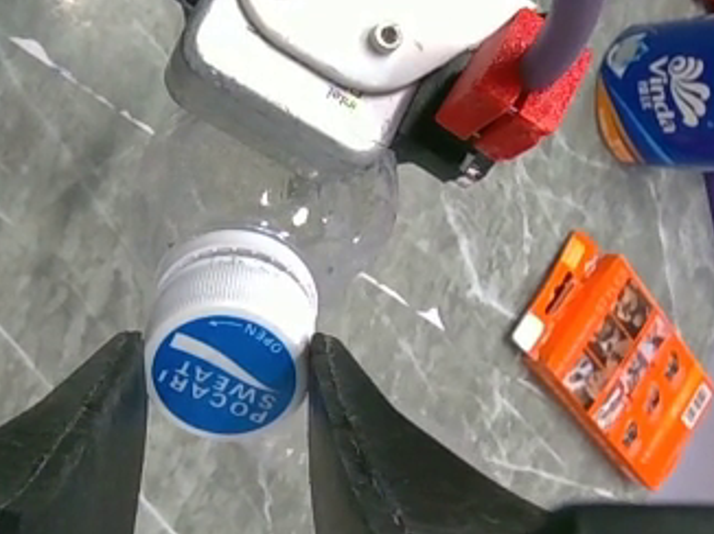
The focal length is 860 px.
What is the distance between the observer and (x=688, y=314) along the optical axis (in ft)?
2.395

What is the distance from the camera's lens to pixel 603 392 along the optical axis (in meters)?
0.643

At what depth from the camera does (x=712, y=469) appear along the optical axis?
73.0 centimetres

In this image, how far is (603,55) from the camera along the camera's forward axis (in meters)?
0.627

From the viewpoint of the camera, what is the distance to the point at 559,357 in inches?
24.12

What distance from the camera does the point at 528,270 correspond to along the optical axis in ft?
2.023

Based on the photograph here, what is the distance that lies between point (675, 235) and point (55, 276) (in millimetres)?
489

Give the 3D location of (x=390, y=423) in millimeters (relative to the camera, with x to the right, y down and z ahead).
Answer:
(4, 18, 103)

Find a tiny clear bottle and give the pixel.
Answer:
(294, 198)

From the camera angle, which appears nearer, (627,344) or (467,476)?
(467,476)

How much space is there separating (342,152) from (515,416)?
0.509 metres

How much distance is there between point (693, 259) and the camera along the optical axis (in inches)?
28.41

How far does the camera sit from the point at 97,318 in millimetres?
439

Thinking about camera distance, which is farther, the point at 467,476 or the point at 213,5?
the point at 213,5

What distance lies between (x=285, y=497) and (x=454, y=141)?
408mm

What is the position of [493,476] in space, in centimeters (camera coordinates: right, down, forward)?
(9.5, 14.8, 62.8)

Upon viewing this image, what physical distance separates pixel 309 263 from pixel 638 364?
53.5 centimetres

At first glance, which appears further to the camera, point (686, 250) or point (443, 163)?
point (686, 250)
